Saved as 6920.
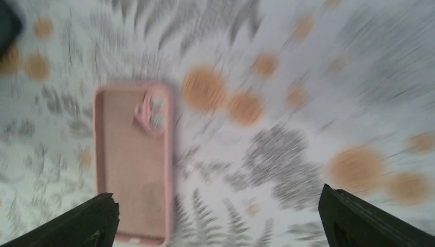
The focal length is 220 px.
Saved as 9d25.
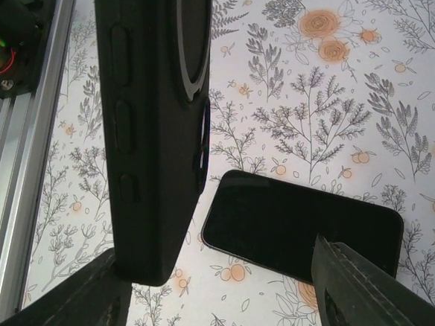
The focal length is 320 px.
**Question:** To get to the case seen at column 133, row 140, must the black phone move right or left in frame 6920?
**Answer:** Right

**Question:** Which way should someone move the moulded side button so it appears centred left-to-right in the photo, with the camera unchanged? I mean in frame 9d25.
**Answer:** Right

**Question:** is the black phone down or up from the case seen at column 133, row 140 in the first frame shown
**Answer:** Up

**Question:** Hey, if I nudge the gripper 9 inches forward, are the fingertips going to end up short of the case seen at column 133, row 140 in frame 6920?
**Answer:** No

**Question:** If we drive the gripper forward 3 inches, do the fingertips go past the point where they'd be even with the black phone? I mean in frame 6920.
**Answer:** No

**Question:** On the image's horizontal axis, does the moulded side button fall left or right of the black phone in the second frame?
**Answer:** Left

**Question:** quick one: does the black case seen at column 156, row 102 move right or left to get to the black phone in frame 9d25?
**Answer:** Right

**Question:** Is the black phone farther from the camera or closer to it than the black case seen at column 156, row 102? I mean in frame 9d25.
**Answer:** Farther

